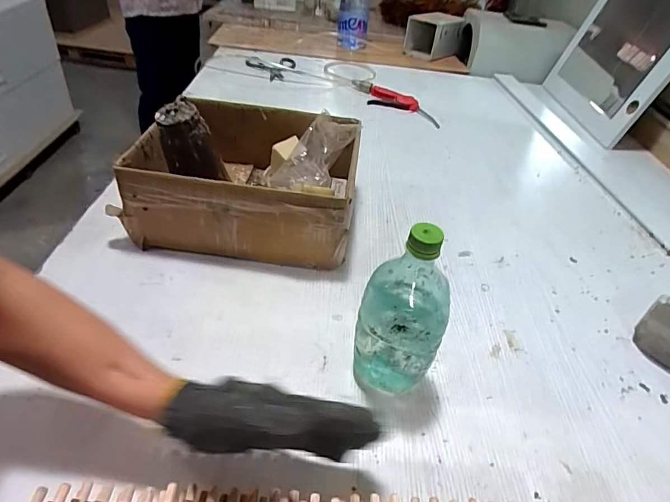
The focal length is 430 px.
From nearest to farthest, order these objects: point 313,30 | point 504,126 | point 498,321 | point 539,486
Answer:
point 539,486 < point 498,321 < point 504,126 < point 313,30

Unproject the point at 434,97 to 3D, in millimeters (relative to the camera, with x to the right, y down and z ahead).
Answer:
(281, -436, 1219)

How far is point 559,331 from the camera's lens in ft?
1.923

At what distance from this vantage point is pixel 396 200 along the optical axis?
32.18 inches

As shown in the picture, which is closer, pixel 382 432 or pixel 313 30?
pixel 382 432

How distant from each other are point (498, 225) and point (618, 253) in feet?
0.668

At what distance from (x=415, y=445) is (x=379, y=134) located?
0.727m

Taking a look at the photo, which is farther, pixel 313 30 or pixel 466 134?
pixel 313 30

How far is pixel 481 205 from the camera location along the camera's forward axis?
0.812 m

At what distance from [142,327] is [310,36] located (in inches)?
58.39

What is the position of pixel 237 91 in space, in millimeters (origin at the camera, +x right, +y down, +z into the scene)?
(-276, -449, 1211)

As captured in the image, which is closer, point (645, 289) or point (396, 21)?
point (645, 289)

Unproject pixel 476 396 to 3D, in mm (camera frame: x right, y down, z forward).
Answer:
(163, 169, 498)

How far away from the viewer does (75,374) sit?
358mm

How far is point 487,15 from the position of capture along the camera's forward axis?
56.68 inches

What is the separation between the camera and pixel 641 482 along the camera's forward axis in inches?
17.26

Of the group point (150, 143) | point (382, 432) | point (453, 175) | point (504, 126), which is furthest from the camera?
point (504, 126)

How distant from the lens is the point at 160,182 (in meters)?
0.562

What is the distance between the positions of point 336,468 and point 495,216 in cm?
54.5

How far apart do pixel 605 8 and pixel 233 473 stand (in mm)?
1641

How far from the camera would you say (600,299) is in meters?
0.649

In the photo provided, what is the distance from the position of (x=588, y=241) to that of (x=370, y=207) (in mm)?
385

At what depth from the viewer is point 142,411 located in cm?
35.7
